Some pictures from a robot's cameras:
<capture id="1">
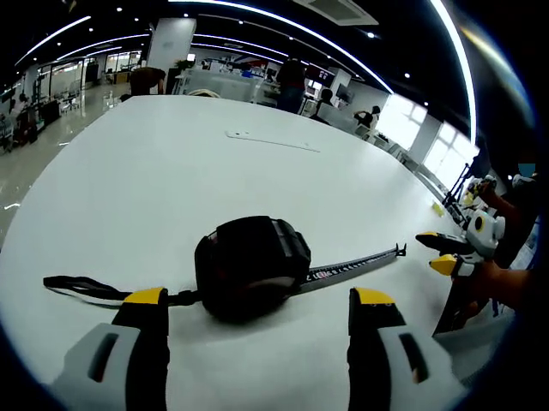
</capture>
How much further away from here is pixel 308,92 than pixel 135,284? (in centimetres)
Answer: 299.8
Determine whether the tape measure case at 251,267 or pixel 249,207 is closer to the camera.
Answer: tape measure case at 251,267
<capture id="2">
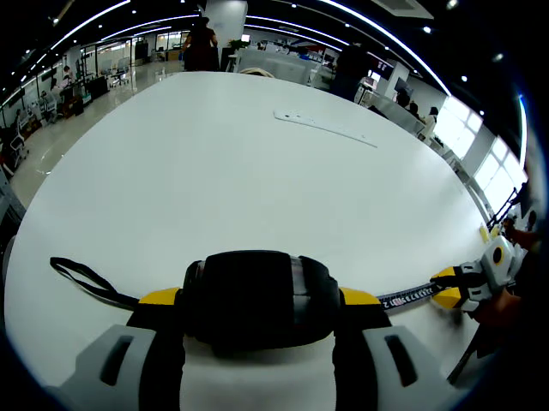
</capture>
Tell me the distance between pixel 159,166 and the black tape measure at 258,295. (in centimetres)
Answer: 21.3
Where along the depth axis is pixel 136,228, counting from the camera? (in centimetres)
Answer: 14.3
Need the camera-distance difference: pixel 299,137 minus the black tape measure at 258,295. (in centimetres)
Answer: 25.5
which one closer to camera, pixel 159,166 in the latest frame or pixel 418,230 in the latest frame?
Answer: pixel 159,166 in the latest frame
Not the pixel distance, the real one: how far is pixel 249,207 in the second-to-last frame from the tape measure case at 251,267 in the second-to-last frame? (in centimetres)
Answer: 15.4
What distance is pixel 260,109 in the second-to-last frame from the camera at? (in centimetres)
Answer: 84.8
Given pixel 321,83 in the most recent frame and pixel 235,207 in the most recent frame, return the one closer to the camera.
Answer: pixel 235,207 in the most recent frame
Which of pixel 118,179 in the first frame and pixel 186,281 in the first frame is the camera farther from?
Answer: pixel 118,179 in the first frame
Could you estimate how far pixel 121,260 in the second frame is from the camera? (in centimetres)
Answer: 11.9
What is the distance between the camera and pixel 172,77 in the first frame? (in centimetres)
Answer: 267.5
